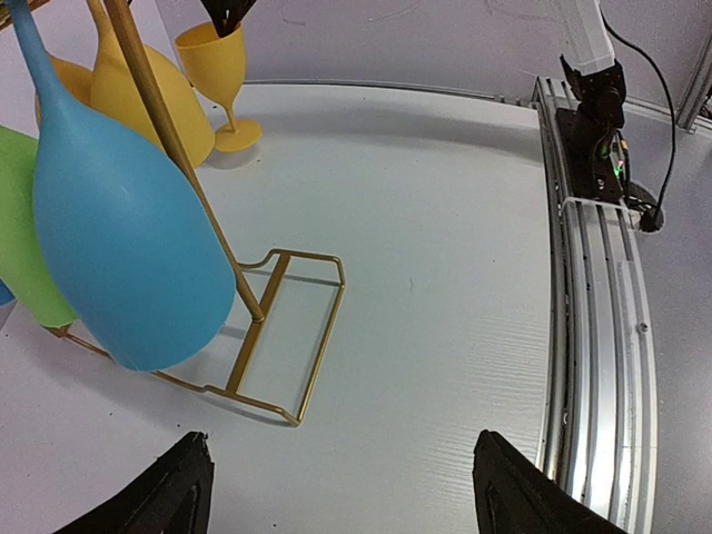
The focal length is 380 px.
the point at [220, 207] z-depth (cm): 48.1
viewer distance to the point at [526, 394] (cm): 30.1
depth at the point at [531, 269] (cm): 37.5
